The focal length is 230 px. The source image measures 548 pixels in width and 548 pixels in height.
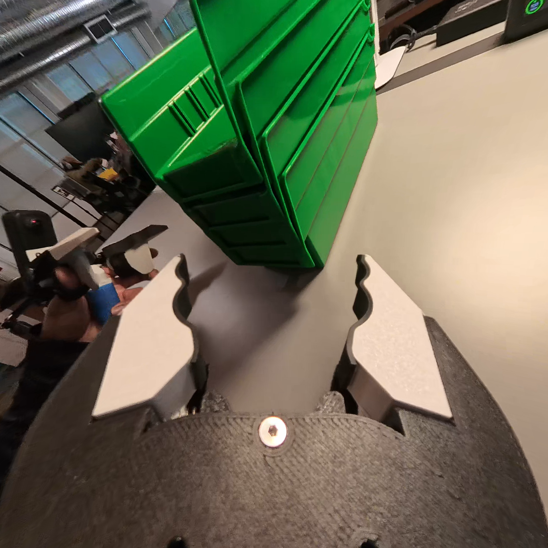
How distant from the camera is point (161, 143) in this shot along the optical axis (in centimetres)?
17.9

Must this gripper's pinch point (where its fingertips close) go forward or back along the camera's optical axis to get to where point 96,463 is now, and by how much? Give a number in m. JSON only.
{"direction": "back", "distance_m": 0.105}

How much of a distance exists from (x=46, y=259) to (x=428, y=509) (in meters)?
0.344

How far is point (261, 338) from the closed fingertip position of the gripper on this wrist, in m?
0.092

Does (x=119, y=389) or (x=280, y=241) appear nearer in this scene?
(x=119, y=389)

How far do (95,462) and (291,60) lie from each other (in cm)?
20.9

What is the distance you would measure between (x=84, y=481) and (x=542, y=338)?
191 mm

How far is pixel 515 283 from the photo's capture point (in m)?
0.138

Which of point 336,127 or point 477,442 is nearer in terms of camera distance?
point 477,442

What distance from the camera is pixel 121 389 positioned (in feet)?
0.201

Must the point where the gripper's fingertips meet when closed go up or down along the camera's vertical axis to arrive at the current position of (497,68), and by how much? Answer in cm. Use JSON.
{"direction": "up", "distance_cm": 22.5}

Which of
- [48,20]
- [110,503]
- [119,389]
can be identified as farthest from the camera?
[48,20]

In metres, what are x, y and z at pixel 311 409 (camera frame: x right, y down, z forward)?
(0.025, 0.090, 0.153)

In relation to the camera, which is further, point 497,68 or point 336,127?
point 497,68

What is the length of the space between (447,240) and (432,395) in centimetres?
15.6

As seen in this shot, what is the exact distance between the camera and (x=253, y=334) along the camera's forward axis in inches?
8.47

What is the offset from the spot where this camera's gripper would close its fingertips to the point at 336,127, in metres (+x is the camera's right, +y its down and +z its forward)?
(0.058, -0.118, 0.056)

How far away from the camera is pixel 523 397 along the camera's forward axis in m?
0.110

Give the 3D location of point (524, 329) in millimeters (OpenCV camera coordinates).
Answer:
(135, 30, 124)

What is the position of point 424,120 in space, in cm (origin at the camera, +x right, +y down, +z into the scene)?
(18.3, -18.6, 27.9)

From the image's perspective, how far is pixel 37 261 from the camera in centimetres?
24.7

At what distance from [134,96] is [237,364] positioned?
0.221 m

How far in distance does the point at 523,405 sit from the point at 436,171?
0.201 metres

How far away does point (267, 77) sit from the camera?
0.131 meters

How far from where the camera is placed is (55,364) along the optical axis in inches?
11.60

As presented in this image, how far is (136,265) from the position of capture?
0.336 metres

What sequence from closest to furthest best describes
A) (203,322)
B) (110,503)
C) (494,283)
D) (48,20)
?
(110,503) → (494,283) → (203,322) → (48,20)
